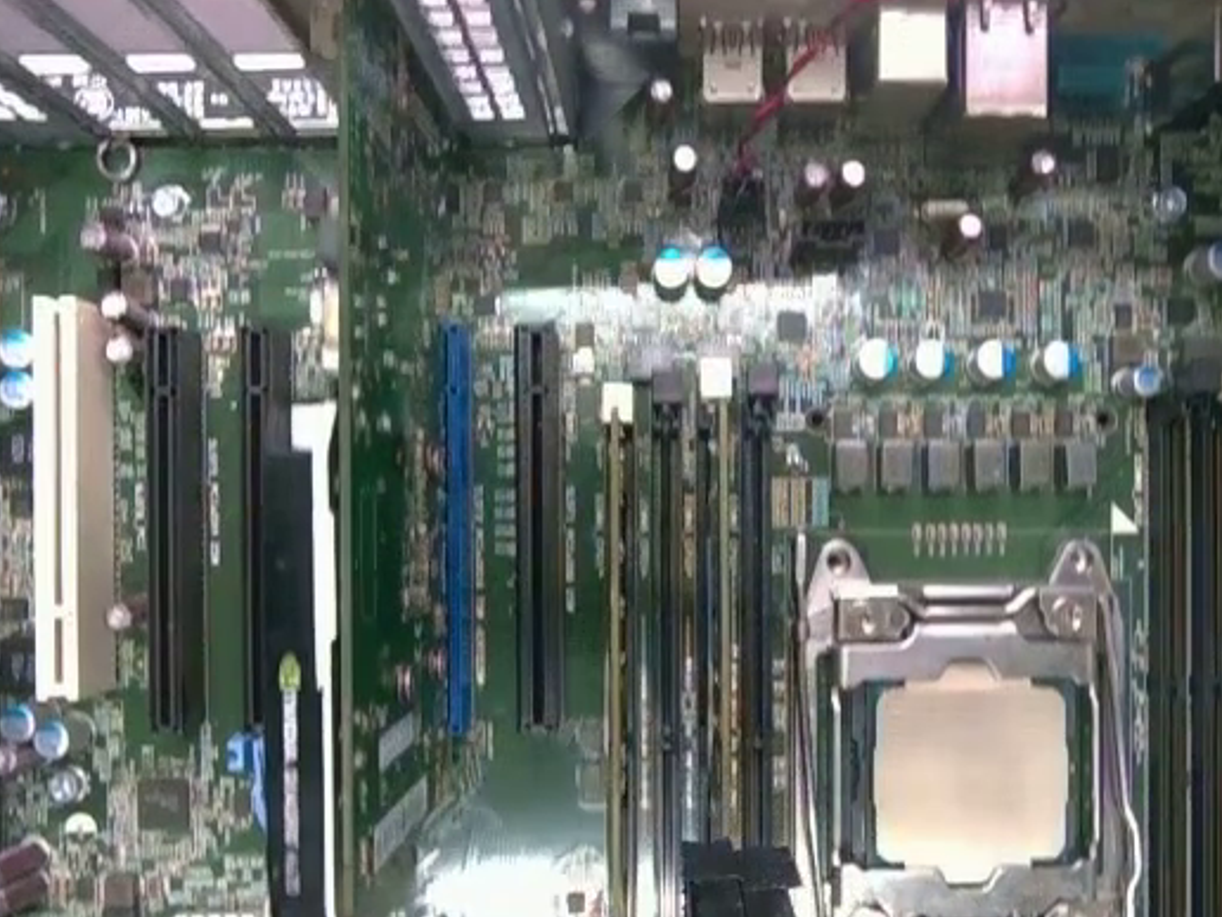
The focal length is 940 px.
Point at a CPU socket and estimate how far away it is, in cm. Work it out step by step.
Position in the image: (967, 821)
Opposite edges: (794, 760), (1128, 760)
Span in pixels = 1128 - 794 = 334 px
Actual span ~ 7.6 cm
Distance from the camera = focal length * actual span / span in pixels = 940 * 7.6 / 334 = 21.4 cm
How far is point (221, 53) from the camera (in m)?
0.17
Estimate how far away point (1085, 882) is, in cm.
21.0
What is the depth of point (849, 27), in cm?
19.7
